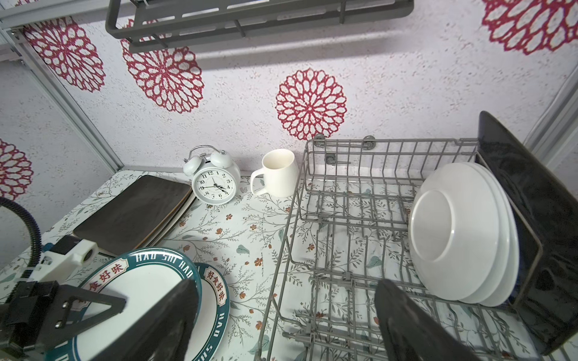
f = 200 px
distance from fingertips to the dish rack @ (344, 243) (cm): 33.7
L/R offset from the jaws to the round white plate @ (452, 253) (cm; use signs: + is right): +20.6
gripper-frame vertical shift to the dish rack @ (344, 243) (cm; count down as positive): +20.4
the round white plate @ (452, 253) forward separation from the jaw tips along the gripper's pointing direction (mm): 125
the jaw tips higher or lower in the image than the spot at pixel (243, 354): higher
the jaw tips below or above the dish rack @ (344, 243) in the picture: below
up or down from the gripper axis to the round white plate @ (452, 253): down
